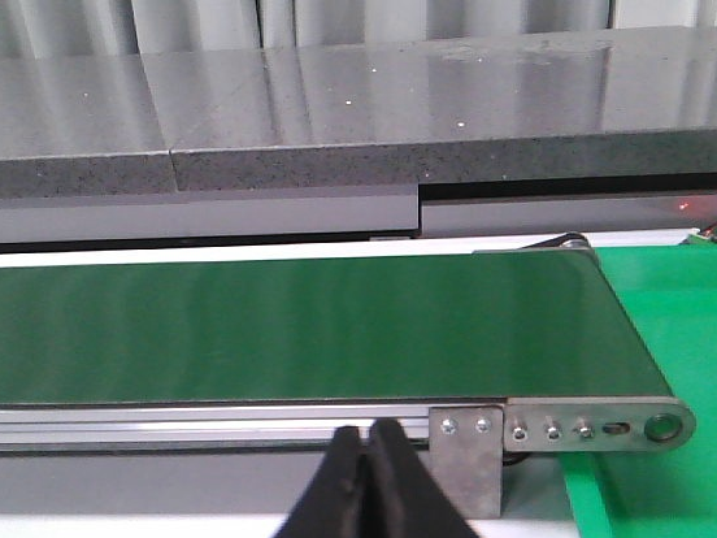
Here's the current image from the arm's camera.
Question: Left or right of the gripper: the green tray near (x=704, y=520)?
Answer: Right.

Question: Gripper-frame vertical error to the green tray near (x=704, y=520)?
Answer: 5.3 inches down.

Question: How far forward is the green tray near (x=704, y=520), measured from the fingertips along where the gripper points?
Answer: 6.0 inches.

